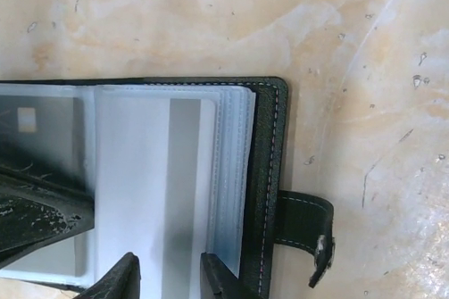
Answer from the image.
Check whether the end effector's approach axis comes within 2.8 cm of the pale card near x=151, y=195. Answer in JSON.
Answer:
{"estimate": true}
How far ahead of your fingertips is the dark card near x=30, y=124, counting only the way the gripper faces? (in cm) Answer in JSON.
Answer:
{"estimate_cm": 6.3}
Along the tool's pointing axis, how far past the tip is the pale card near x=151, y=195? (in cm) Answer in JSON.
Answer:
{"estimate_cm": 2.6}
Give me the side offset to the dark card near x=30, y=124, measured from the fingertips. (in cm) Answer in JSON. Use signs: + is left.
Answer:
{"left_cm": 6.5}
